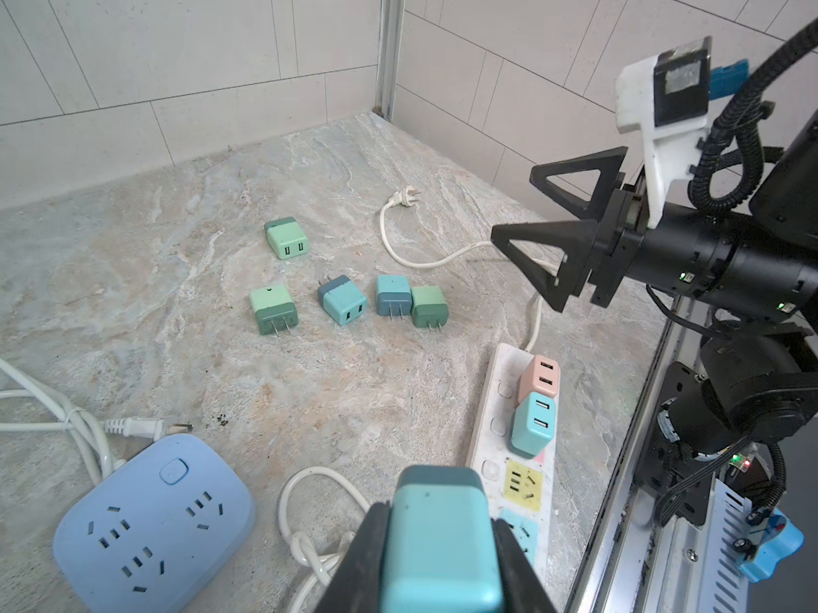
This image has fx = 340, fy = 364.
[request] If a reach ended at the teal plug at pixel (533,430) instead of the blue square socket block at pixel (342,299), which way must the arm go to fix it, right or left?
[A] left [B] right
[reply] [A]
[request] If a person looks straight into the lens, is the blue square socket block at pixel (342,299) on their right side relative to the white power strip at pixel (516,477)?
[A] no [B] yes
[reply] [B]
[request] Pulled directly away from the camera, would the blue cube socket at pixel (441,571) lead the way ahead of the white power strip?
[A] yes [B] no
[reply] [B]
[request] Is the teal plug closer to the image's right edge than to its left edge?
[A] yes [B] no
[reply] [A]
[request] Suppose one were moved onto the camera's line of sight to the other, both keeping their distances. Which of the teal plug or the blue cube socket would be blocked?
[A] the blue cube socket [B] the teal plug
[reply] [B]
